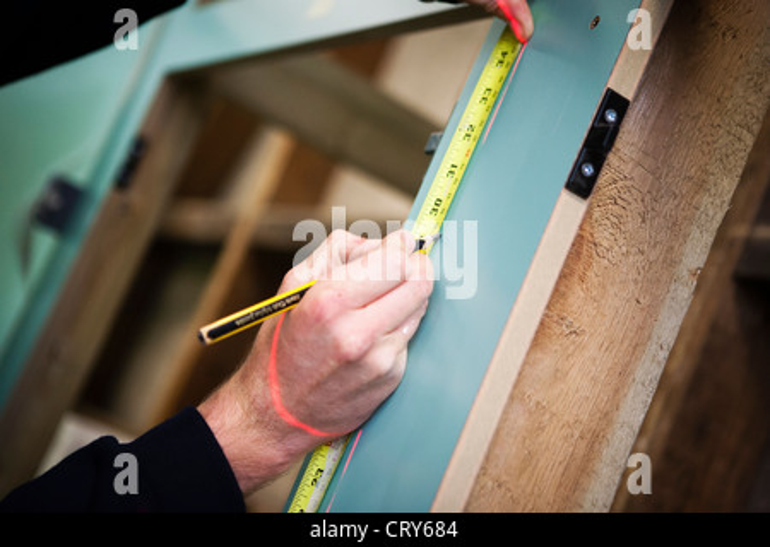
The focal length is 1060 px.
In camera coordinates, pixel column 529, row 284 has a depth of 62.5 centimetres.
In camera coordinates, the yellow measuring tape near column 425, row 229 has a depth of 69.0 centimetres.
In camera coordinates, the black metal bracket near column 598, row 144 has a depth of 63.9 centimetres.
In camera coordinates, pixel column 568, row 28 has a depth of 67.1 centimetres.
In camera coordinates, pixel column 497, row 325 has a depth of 62.8 centimetres.
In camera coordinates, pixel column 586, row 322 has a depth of 64.8 centimetres.
